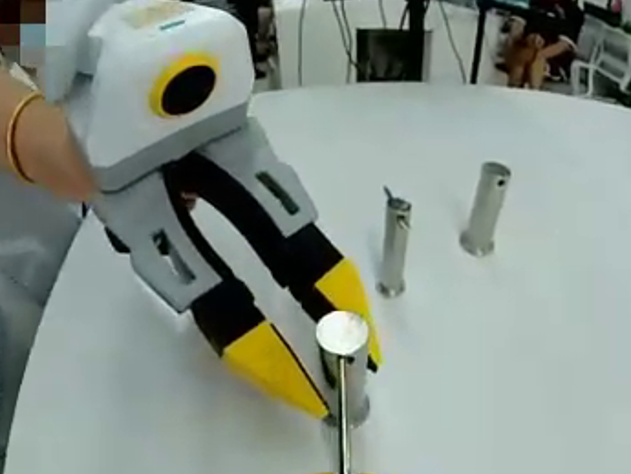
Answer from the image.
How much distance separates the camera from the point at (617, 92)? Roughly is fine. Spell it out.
Two hundred fifty-one centimetres
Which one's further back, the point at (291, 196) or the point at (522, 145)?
The point at (522, 145)
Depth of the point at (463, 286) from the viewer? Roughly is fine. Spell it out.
Twenty-four centimetres
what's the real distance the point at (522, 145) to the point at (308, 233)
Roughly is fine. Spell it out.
Thirty-six centimetres
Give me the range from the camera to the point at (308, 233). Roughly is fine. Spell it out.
Seventeen centimetres
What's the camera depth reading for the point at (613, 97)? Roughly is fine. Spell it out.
Two hundred fifty-seven centimetres
